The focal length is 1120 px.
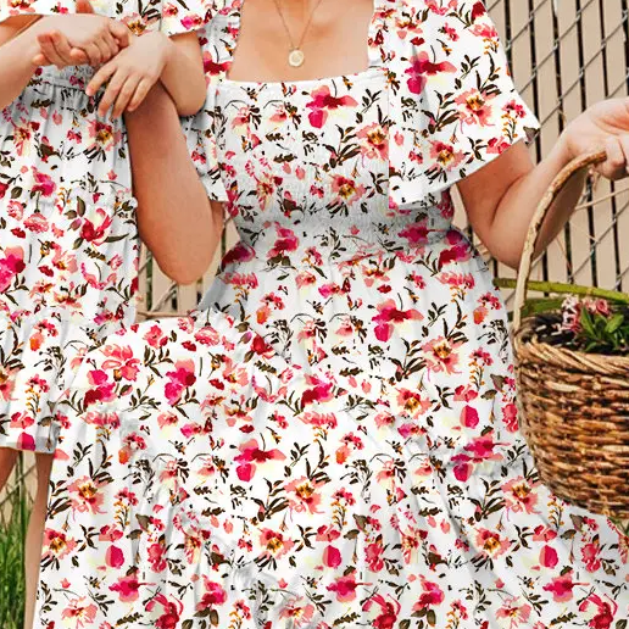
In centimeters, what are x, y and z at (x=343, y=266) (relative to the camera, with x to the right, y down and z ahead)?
(5, -8, 197)

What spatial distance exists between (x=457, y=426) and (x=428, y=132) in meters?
0.51

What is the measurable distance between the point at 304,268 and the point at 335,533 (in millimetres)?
488

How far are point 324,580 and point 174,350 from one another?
0.44 metres

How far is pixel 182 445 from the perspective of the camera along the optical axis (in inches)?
70.4

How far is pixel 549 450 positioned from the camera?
163 cm

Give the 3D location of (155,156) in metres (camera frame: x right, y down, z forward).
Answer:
(-0.28, -0.28, 1.96)

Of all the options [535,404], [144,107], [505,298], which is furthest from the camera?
[505,298]

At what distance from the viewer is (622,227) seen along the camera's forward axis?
3124 millimetres

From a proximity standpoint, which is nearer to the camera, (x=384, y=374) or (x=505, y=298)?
(x=384, y=374)

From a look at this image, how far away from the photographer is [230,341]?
1.91m

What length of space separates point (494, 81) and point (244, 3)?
52 cm

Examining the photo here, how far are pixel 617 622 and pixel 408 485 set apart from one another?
42cm

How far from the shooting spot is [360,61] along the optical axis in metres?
2.01

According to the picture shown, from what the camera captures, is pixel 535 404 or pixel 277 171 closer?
pixel 535 404

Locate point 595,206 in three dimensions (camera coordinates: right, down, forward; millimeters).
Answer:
(783, -301, 3126)

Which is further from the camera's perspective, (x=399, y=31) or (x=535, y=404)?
(x=399, y=31)

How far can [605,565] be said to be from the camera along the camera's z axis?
1.89 metres

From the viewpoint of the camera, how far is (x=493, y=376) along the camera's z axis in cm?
193

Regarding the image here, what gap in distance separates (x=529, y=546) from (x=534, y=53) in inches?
66.7

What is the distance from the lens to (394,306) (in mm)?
1935

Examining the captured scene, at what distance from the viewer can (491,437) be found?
189 cm

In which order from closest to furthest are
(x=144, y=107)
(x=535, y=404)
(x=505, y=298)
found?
(x=535, y=404) → (x=144, y=107) → (x=505, y=298)
